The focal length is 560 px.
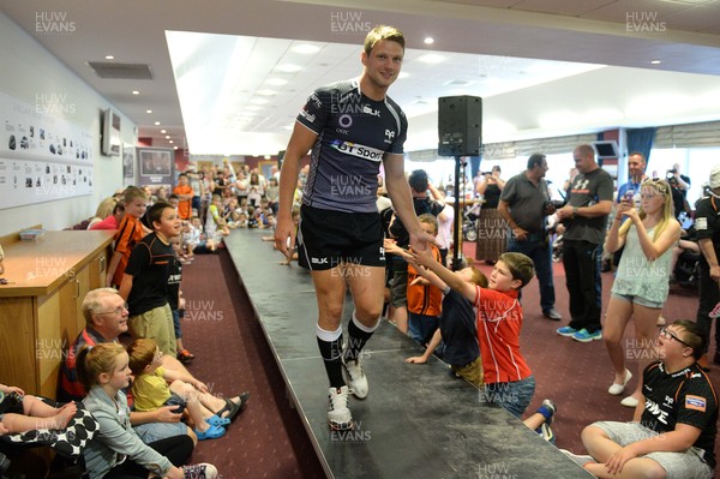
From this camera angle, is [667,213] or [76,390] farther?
[667,213]

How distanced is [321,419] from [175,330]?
2.33 m

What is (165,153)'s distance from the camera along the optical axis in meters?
14.9

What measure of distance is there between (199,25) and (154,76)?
10.2 ft

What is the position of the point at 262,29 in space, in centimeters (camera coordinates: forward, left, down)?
(539, 94, -201)

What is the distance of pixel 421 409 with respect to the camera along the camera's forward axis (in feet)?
8.99

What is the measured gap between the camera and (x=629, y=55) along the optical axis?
6566mm

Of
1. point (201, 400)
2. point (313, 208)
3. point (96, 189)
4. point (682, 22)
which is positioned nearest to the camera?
point (313, 208)

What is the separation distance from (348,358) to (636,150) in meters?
12.7

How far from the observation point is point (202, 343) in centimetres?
515

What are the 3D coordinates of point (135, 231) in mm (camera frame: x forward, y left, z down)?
(4379, 1747, -65)

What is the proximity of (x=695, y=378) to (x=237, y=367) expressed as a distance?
322 centimetres

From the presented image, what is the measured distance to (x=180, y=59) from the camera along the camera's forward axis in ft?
29.4

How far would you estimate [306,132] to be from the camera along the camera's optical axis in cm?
229

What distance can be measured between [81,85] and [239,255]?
11.0 ft

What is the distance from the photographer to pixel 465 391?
117 inches

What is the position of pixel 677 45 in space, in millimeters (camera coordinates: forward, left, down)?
(6016, -3387, -2074)

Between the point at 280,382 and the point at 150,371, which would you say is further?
the point at 280,382

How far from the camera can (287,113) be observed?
1970cm

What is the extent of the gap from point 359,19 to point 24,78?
130 inches

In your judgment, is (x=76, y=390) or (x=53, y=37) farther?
(x=53, y=37)

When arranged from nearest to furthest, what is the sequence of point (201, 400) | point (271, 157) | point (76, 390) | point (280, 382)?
point (76, 390)
point (201, 400)
point (280, 382)
point (271, 157)

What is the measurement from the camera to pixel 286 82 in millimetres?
13047
